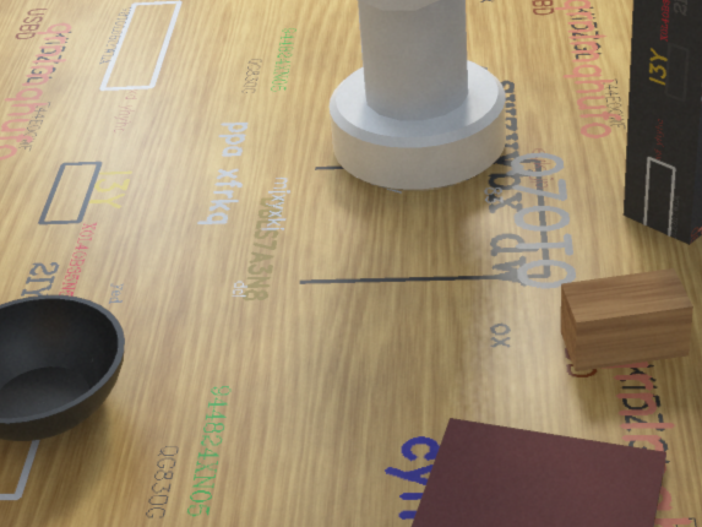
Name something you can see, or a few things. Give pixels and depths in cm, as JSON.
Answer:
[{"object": "block", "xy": [625, 319], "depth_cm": 64.4}, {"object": "bowl", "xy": [30, 367], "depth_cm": 68.4}]

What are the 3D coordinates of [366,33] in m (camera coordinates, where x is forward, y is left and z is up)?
(0.760, -0.008, 0.123)

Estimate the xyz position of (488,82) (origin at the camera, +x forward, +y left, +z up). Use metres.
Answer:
(0.802, -0.077, 0.101)

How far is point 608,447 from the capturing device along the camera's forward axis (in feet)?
2.006

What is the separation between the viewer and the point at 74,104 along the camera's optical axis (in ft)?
2.918

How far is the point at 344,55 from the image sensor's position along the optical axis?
91.1 cm

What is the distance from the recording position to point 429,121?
77.5 cm

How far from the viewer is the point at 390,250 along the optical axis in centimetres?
74.4

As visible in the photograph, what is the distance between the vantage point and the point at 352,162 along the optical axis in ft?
2.589

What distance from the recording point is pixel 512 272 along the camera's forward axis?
721mm

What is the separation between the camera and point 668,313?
64.5 centimetres
